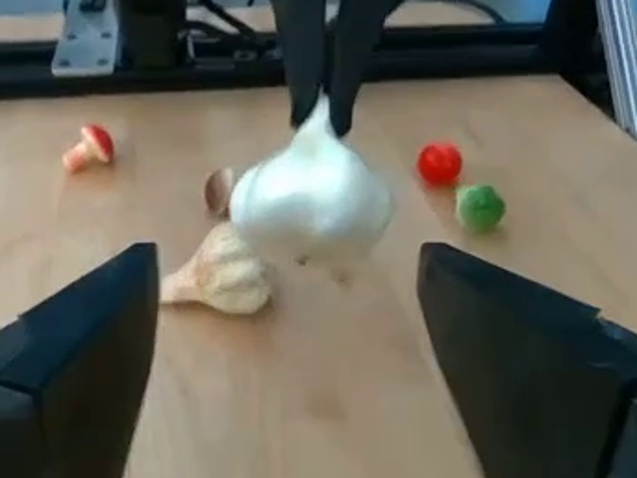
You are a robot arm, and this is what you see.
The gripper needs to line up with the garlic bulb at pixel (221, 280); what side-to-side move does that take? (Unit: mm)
Left: 18 millimetres
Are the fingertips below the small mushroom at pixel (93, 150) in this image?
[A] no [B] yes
[B]
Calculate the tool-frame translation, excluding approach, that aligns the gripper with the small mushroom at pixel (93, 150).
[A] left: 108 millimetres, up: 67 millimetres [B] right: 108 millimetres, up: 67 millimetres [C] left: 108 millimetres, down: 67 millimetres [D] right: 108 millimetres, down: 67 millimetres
[C]
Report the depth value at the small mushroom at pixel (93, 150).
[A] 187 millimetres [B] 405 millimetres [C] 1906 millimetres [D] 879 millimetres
[B]
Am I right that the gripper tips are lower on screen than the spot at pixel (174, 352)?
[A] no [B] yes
[A]
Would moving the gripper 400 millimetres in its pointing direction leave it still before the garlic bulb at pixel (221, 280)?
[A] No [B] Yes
[A]
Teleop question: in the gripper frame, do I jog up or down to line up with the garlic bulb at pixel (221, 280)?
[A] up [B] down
[B]
